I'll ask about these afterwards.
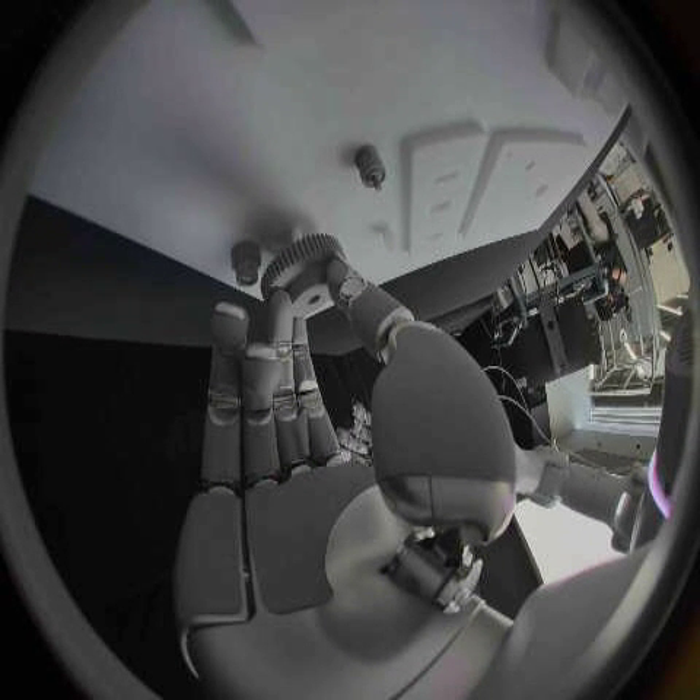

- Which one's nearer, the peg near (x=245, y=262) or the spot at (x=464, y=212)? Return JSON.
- {"estimate": "peg near (x=245, y=262)"}
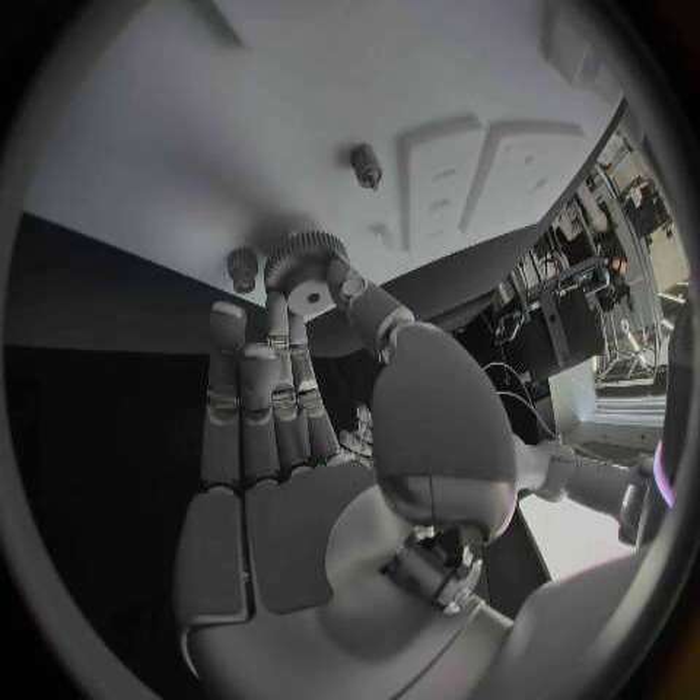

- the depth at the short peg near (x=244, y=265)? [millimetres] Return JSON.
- {"estimate_mm": 120}
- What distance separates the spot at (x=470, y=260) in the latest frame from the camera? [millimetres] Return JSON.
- {"estimate_mm": 274}
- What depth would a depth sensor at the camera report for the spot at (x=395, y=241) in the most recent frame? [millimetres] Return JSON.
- {"estimate_mm": 178}
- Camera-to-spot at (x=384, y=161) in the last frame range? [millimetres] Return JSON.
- {"estimate_mm": 96}
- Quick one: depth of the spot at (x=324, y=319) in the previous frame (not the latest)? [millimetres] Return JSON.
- {"estimate_mm": 333}
